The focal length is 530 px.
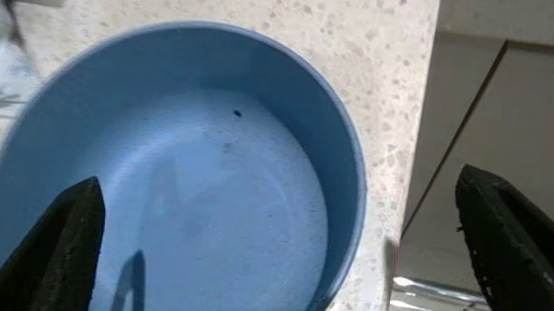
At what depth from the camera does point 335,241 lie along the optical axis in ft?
0.59

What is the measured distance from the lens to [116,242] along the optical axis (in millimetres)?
204

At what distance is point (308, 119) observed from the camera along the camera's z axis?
19.5cm

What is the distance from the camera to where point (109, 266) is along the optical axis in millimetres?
200

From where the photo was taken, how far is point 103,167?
0.21 m

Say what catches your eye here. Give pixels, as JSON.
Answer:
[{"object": "bowl", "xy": [183, 203]}]

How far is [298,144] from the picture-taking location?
0.683 ft

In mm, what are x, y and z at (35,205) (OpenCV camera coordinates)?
(-90, 19, 188)

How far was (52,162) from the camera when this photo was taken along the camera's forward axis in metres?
0.20

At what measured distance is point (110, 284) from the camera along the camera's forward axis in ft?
0.65
